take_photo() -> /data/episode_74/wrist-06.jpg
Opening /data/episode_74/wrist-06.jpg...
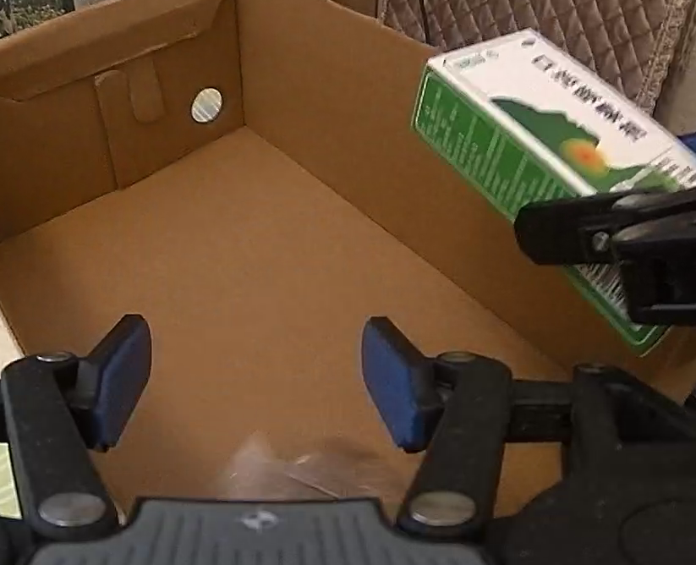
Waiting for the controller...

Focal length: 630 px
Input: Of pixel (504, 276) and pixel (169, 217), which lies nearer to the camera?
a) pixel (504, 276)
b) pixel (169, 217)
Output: a
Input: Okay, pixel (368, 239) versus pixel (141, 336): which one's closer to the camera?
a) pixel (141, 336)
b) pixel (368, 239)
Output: a
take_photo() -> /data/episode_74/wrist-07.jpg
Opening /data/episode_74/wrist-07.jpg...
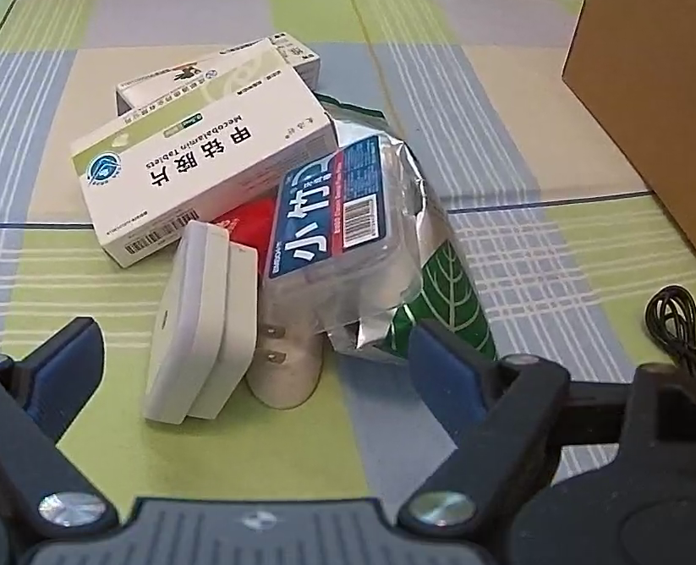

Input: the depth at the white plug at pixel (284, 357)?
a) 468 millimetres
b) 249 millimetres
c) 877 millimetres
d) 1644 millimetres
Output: b
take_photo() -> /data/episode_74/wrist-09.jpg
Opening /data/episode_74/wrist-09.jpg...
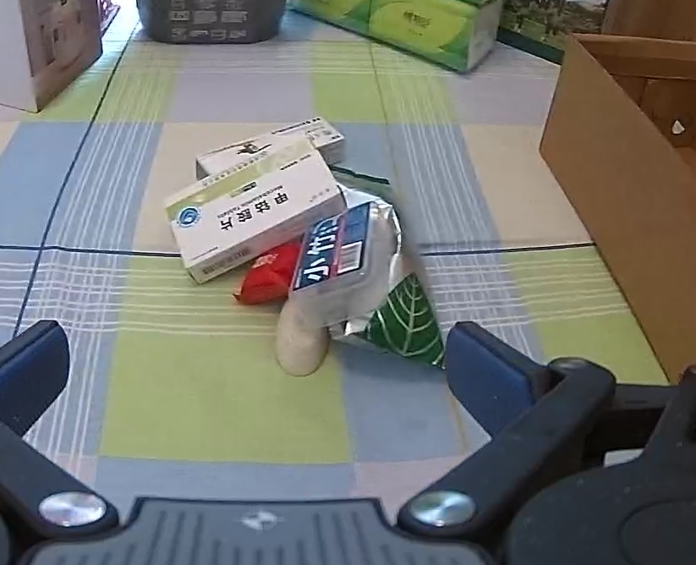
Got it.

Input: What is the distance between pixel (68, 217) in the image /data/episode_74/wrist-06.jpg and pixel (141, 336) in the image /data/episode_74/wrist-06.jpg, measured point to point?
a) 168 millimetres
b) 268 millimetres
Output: b
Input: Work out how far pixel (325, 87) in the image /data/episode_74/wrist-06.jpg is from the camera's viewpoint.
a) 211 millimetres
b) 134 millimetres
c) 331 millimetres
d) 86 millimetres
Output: c
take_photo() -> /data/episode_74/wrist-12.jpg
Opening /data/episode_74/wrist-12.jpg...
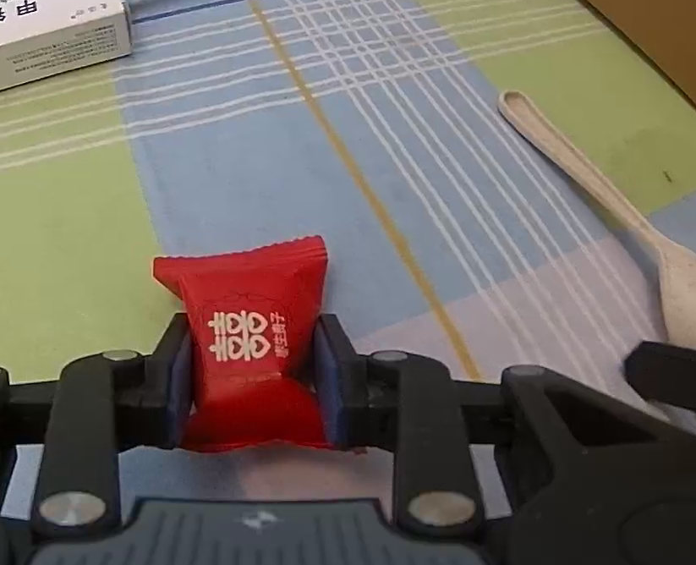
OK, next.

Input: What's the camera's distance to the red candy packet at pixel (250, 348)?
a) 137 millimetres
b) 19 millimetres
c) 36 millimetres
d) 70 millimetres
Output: a
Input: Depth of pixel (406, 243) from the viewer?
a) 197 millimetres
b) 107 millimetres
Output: a
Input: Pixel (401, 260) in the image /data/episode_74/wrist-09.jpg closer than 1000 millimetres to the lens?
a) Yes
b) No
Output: a
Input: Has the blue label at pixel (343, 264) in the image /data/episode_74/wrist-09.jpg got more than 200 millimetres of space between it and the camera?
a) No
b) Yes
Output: b
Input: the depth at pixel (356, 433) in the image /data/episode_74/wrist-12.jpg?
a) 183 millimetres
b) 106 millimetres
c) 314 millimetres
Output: b
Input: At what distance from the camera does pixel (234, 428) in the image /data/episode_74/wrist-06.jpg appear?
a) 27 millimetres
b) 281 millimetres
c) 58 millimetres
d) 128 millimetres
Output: b
